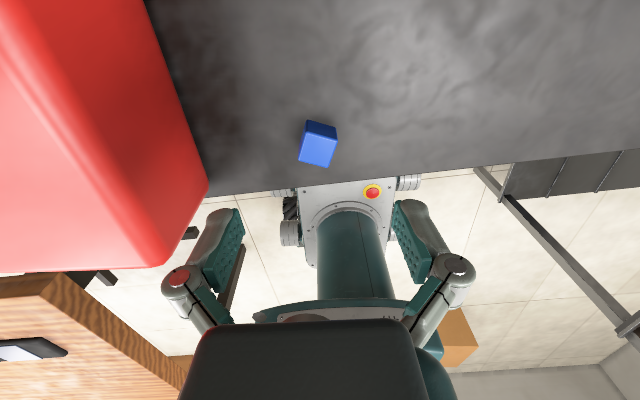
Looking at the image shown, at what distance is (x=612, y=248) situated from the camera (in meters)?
1.519

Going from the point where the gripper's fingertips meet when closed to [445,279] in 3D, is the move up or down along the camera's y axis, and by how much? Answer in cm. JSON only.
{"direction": "down", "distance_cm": 1.8}

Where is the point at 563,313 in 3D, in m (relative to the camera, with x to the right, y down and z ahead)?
(1.901, 0.886, 1.995)

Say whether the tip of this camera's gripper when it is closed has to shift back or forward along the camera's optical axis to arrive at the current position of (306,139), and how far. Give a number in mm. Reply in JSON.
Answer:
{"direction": "forward", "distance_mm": 70}

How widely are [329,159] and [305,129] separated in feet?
0.097

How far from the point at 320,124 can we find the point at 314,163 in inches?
1.26

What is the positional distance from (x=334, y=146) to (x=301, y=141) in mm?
27

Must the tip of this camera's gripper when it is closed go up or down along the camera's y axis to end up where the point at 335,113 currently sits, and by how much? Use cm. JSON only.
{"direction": "up", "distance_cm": 7.7}

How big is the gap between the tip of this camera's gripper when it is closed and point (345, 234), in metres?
0.493

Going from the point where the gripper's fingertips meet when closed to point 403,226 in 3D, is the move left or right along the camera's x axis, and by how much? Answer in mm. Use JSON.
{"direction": "right", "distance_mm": 35}

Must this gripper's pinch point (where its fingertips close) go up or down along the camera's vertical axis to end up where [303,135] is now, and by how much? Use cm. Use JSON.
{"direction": "up", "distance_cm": 5.7}

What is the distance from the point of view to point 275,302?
71.89 inches

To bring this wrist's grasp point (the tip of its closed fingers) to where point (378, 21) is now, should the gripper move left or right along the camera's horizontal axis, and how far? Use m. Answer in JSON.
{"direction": "right", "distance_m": 0.040}

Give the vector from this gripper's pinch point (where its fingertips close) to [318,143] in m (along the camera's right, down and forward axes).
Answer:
(0.000, -0.050, 0.073)

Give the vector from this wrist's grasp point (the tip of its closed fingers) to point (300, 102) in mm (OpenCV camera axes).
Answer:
(-14, -83, 79)

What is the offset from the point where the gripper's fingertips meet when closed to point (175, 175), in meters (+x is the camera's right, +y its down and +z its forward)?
(-0.100, -0.024, 0.059)

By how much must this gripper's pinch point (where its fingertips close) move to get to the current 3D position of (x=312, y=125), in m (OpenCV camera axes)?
(-0.004, -0.065, 0.079)

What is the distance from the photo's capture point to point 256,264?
1.556m

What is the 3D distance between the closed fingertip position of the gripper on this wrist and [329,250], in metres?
0.483

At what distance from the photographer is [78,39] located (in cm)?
11.0
